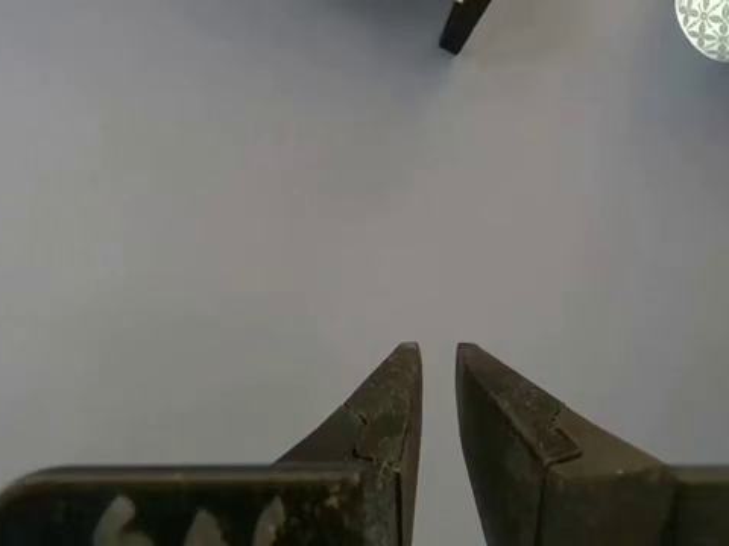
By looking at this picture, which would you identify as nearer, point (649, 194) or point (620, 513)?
point (620, 513)

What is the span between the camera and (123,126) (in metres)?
0.220

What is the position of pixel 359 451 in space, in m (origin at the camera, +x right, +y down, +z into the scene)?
(-0.001, 0.022, 0.061)

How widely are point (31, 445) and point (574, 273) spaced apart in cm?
25.4

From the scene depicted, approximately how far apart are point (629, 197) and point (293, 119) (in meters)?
0.177

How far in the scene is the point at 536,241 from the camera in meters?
0.242

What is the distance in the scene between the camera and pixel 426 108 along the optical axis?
240 mm

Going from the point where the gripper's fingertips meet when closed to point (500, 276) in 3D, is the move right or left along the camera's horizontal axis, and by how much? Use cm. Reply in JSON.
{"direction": "right", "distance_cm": 5.0}

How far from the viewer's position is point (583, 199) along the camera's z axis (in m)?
0.248

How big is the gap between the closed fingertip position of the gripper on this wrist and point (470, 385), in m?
0.018

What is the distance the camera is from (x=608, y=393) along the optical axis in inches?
9.48

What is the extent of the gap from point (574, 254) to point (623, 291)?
34mm

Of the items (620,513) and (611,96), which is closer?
(620,513)

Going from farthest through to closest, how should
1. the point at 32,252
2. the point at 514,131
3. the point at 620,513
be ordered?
the point at 514,131 → the point at 32,252 → the point at 620,513

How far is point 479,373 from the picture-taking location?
87 millimetres

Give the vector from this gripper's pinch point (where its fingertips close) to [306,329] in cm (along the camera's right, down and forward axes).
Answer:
(-4.3, 0.5, 11.5)

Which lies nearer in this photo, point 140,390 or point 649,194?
point 140,390

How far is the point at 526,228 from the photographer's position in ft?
0.794

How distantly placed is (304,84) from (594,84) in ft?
0.500

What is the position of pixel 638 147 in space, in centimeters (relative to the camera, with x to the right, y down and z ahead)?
(14.8, -6.7, 25.5)

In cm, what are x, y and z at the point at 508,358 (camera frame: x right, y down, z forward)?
(7.0, 4.2, 23.5)

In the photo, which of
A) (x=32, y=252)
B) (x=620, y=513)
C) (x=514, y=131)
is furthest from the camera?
(x=514, y=131)

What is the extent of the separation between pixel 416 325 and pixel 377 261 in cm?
3.5

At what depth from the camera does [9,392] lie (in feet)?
0.673

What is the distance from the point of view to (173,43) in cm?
22.6

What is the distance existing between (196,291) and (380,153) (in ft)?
0.344

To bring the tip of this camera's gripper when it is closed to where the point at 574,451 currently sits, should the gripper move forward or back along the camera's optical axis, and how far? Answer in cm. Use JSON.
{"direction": "back", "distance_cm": 4.9}
